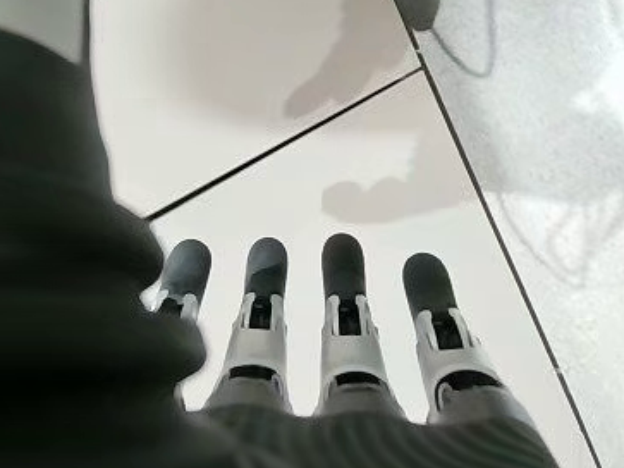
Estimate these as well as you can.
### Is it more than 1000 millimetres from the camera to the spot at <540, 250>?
no

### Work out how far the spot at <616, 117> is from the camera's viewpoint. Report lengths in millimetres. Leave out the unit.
544

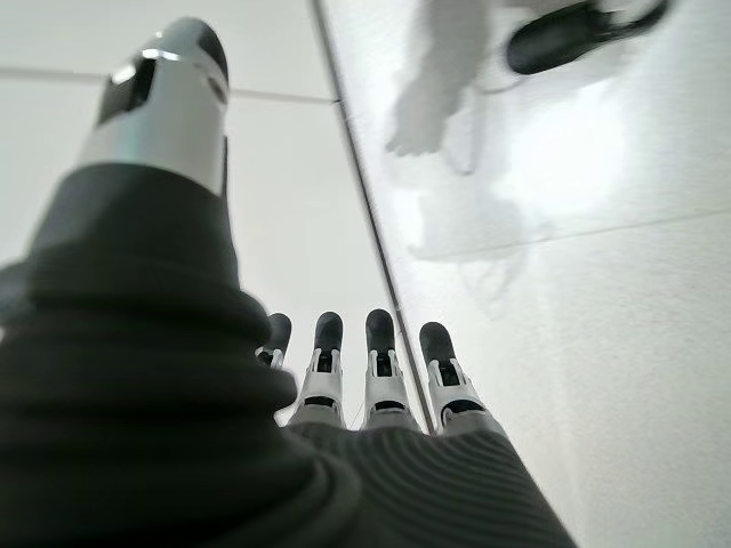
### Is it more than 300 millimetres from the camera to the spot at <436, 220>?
yes

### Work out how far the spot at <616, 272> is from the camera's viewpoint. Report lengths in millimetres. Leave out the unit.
512

